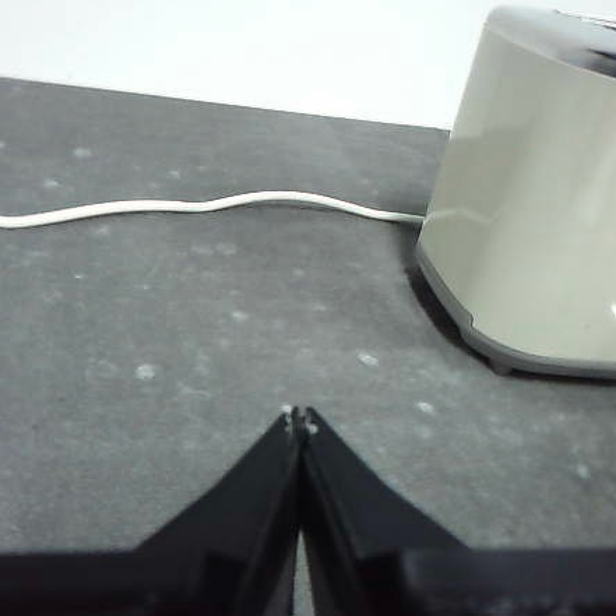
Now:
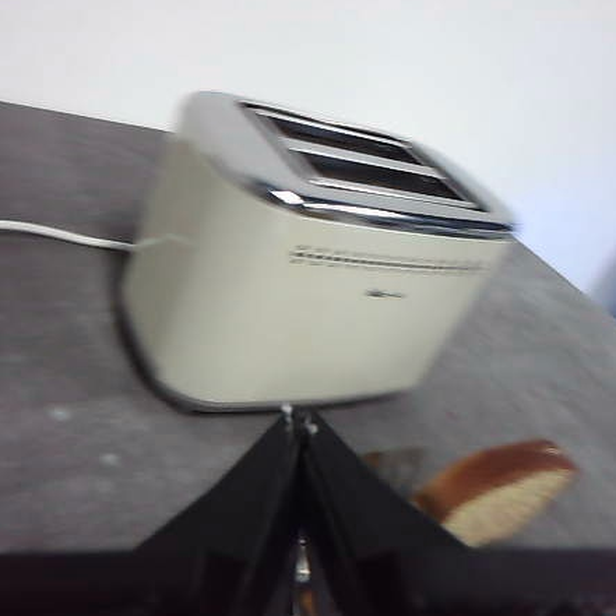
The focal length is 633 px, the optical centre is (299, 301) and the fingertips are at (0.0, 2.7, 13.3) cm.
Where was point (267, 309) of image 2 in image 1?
out of view
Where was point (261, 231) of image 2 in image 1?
out of view
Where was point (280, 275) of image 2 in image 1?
out of view
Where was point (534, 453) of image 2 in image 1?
out of view
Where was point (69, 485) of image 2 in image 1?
[387, 425]
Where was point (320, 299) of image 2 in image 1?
out of view
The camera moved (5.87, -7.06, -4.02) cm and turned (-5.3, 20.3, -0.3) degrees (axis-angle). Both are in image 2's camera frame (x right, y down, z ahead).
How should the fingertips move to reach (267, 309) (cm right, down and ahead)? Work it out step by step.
Match in image 1: out of view, so can't triangulate
Estimated depth ≈ 38.1 cm
Right of the camera = (x − centre x) × depth ÷ focal length = (267 − 299) × 38.1 ÷ 633 = -1.9 cm
Down from the camera = (y − centre y) × depth ÷ focal length = (309 − 301) × 38.1 ÷ 633 = 0.5 cm
From the fingertips = (right, down, depth) − fingertips = (-1.9, 0.5, 38.1) − (0.0, 2.7, 13.3) = (-1.9, -2.2, 24.8) cm
Between the fingers? no
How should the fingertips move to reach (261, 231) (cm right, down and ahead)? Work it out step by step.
Match in image 1: out of view, so can't triangulate
Estimated depth ≈ 34.8 cm
Right of the camera = (x − centre x) × depth ÷ focal length = (261 − 299) × 34.8 ÷ 633 = -2.1 cm
Down from the camera = (y − centre y) × depth ÷ focal length = (231 − 301) × 34.8 ÷ 633 = -3.8 cm
From the fingertips = (right, down, depth) − fingertips = (-2.1, -3.8, 34.8) − (0.0, 2.7, 13.3) = (-2.1, -6.5, 21.5) cm
Between the fingers? no
